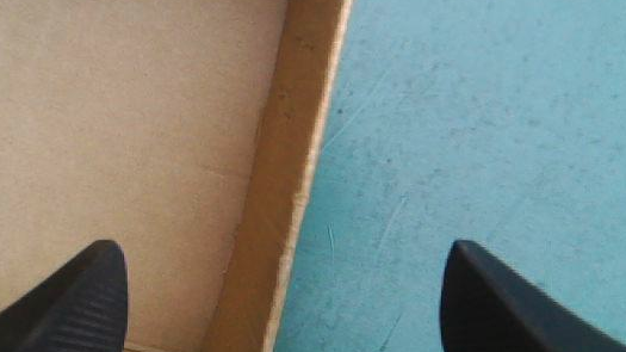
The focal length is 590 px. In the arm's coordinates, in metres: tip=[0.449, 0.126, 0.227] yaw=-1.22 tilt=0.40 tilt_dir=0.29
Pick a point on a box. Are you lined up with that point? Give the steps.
Box: at (75, 70)
Where the gripper would land: (276, 253)
Error right in the picture ≈ -0.087 m
Error up in the picture ≈ 0.061 m
Picture right, in the arm's axes = (cos(yaw), sin(yaw)) = (cos(-1.22), sin(-1.22)) = (0.344, -0.939)
Picture up, in the arm's axes = (-sin(yaw), cos(yaw)) = (0.939, 0.344)
Move = error right · picture right + error up · picture up = -0.087 · (0.344, -0.939) + 0.061 · (0.939, 0.344) = (0.027, 0.103) m
New position = tip + move = (0.449, 0.126) + (0.027, 0.103) = (0.476, 0.229) m
Distance to move = √(0.027² + 0.103²) = 0.106 m
Lined up (within 0.02 m)? 0.106 ≥ 0.02, so no
